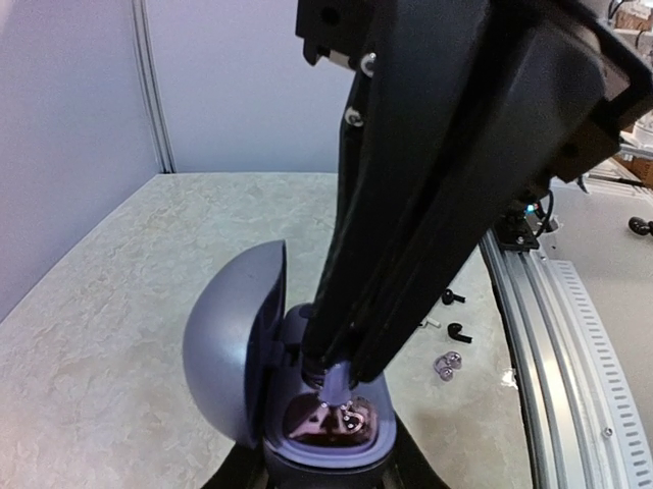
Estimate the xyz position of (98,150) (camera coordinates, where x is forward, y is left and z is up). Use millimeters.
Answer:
(608, 472, 187)

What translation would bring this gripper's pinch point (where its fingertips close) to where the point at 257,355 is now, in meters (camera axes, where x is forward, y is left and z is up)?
(-0.029, 0.013, 0.031)

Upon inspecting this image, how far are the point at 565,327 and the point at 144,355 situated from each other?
19.46 inches

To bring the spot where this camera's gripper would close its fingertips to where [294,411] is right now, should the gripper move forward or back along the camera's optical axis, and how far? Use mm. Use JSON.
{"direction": "back", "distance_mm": 33}

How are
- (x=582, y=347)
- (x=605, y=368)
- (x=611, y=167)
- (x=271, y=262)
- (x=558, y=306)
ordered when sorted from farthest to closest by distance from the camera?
(x=611, y=167) > (x=558, y=306) > (x=582, y=347) > (x=605, y=368) > (x=271, y=262)

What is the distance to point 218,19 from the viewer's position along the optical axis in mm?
629

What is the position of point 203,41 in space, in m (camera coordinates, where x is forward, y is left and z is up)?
(0.661, 0.269, 0.445)

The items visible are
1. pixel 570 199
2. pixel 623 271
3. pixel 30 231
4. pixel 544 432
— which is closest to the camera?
pixel 544 432

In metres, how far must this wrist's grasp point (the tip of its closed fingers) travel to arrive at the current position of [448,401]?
0.247

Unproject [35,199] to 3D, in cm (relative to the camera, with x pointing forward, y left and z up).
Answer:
(46.0, 50.4, 7.0)

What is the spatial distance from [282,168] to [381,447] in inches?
30.99

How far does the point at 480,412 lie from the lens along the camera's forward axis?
0.271 metres

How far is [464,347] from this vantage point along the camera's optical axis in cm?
33.7

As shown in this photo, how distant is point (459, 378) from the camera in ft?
1.003

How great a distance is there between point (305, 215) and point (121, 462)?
452mm

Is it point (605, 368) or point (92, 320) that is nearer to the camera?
point (605, 368)

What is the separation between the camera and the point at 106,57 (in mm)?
578

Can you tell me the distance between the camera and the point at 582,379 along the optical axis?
0.904 feet

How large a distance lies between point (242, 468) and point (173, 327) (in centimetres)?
36.3

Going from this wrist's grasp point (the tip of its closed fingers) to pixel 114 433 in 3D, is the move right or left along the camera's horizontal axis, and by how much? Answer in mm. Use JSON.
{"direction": "left", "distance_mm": 204}

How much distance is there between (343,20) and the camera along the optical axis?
0.088 metres

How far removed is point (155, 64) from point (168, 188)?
0.324 m

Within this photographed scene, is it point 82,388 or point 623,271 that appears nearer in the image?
point 82,388

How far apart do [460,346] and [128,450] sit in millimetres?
350

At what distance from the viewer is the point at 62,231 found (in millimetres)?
530

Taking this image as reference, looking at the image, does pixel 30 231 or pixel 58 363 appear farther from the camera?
pixel 30 231

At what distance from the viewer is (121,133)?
676 mm
